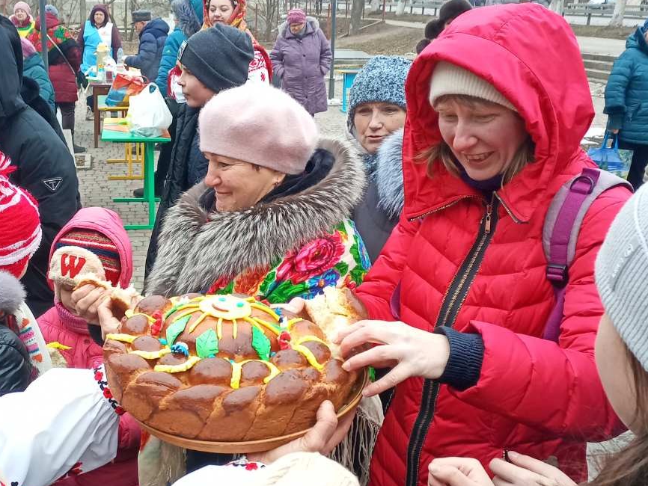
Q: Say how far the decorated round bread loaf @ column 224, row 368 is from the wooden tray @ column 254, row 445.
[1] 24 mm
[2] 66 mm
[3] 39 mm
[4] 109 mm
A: [4] 109 mm
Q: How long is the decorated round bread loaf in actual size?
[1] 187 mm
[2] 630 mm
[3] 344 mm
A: [3] 344 mm
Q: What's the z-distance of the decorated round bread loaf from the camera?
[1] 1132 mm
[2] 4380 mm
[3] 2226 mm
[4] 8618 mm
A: [1] 1132 mm
